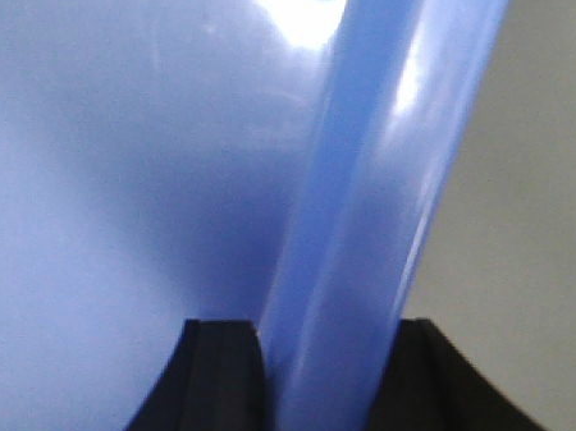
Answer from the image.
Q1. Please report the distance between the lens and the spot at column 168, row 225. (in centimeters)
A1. Roughly 14.5 cm

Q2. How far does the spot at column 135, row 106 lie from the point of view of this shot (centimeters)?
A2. Roughly 13.8 cm

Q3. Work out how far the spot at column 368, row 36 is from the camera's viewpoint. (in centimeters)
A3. Roughly 12.4 cm

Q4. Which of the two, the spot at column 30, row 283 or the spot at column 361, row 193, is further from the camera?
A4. The spot at column 30, row 283

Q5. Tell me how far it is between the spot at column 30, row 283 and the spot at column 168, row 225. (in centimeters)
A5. Roughly 3.5 cm

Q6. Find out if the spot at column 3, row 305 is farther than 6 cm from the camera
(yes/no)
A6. Yes

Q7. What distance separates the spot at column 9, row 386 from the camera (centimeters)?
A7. Roughly 15.8 cm

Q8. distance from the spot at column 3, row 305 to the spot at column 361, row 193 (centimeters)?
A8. Roughly 9.4 cm

